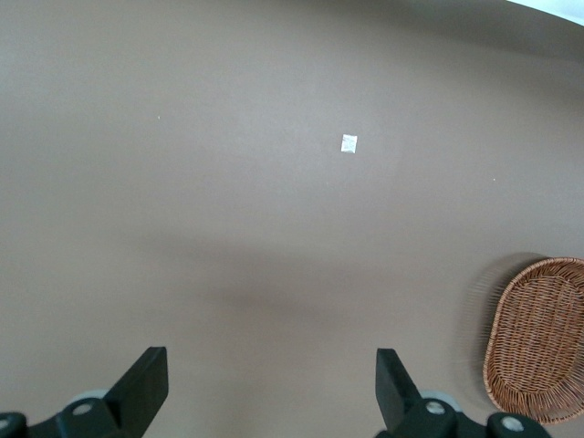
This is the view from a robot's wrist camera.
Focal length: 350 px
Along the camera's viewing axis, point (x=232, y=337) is 626 mm out.
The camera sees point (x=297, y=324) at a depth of 627 mm.
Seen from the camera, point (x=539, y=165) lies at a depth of 603 mm.
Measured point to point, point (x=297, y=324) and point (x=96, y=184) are 416 mm apart.
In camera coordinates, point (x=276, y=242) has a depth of 607 mm.
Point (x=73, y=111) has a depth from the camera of 568 mm.
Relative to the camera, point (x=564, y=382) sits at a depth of 645 mm.
